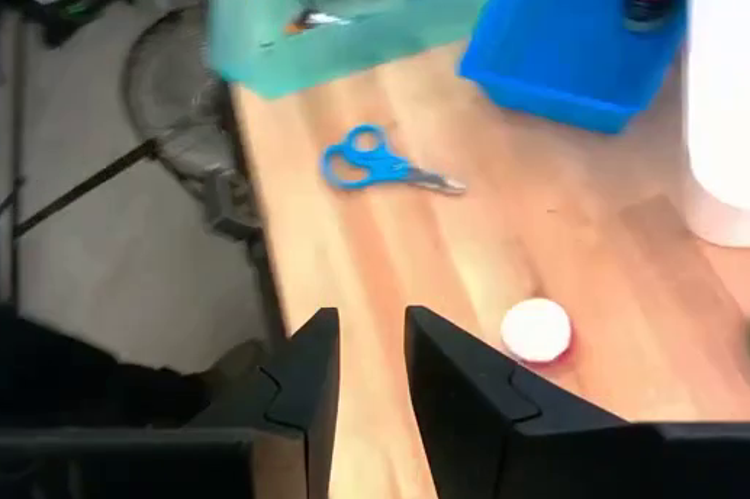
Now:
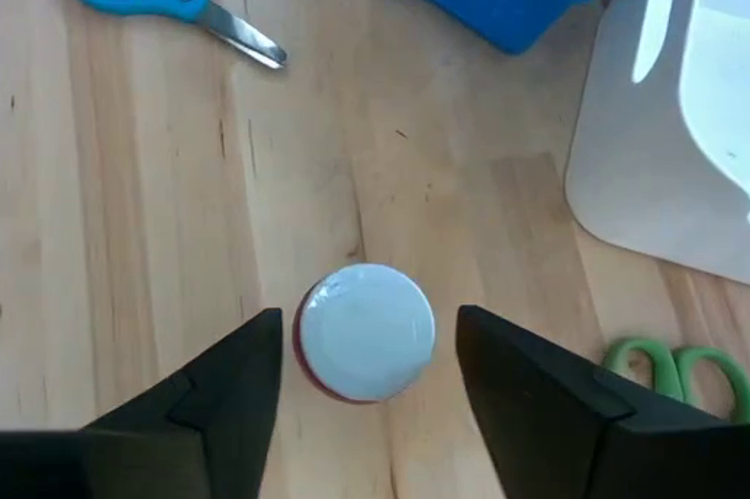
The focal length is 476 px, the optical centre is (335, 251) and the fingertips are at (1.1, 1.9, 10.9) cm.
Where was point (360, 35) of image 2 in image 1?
[505, 155]
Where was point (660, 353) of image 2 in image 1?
out of view
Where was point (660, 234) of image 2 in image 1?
out of view
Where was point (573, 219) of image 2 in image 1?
[696, 236]
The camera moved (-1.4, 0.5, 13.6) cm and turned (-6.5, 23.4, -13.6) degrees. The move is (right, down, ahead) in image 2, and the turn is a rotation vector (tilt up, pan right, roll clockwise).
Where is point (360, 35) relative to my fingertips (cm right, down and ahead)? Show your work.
In image 1: (505, 155)
Lens distortion: small
Corrected for the turn = (505, 155) rotated by (6.5, -23.4, 13.6) degrees = (330, 124)
Shift in y = 124 − 35 = 89 px
Pixels from centre = 124 − 251 = -127 px
Depth = (focal length × move down − pixels from centre × move ahead) ÷ shift = (476 × 0.5 − (-127) × 13.6) ÷ 89 = (238 − (-1727.2)) ÷ 89 = 1965.2 ÷ 89 = 22.1 cm
Right of the camera = (x − centre x) × depth ÷ focal length = (360 − 335) × 22.1 ÷ 476 = 1.2 cm
Down from the camera = (y − centre y) × depth ÷ focal length = (35 − 251) × 22.1 ÷ 476 = -10.0 cm
From the fingertips = (right, down, depth) − fingertips = (1.2, -10.0, 22.1) − (1.1, 1.9, 10.9) = (0.1, -11.9, 11.2) cm
Between the fingers? no
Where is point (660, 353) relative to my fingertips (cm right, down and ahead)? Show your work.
In image 1: out of view, so can't triangulate
Depth ≈ 18.4 cm
Right of the camera ≈ 12.8 cm
Down from the camera ≈ 4.0 cm
From the fingertips = (right, down, depth) − fingertips = (12.8, 4.0, 18.4) − (1.1, 1.9, 10.9) = (11.7, 2.1, 7.5) cm
Between the fingers? no
